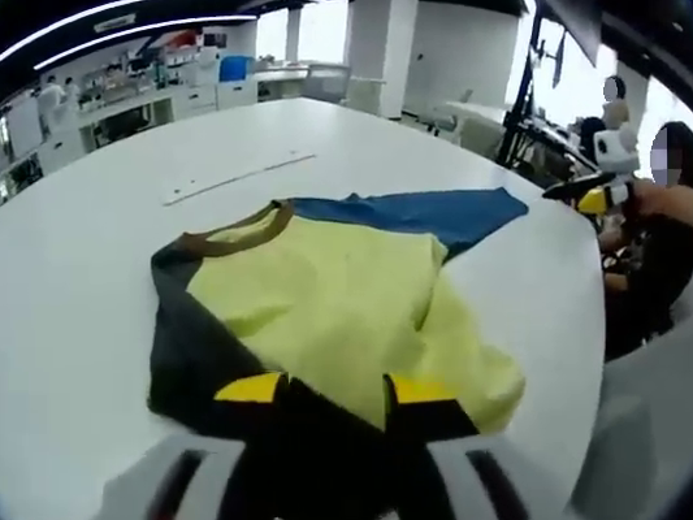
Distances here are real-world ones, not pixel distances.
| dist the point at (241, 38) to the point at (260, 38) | 55.2 centimetres |
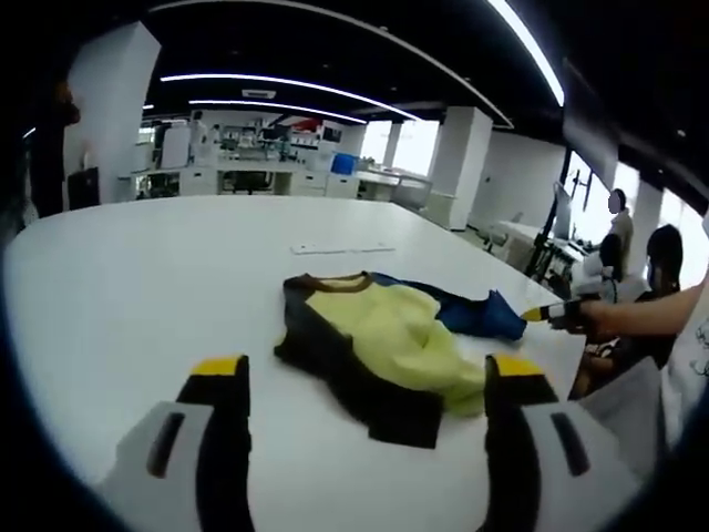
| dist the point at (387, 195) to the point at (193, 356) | 331.5 centimetres |
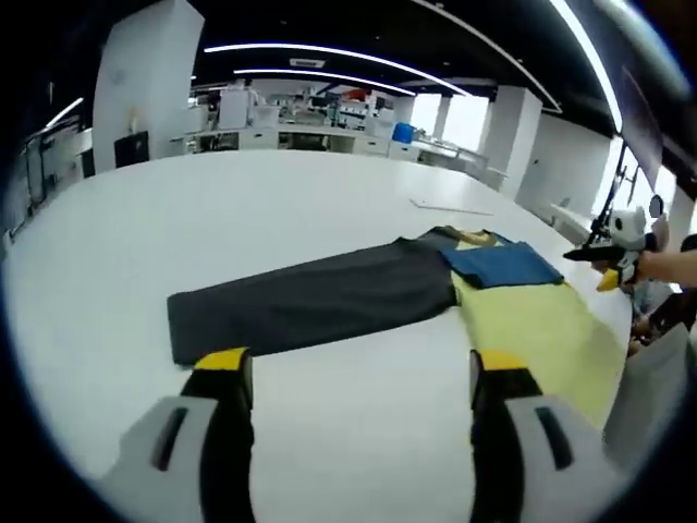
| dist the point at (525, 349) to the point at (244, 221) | 42.9 centimetres |
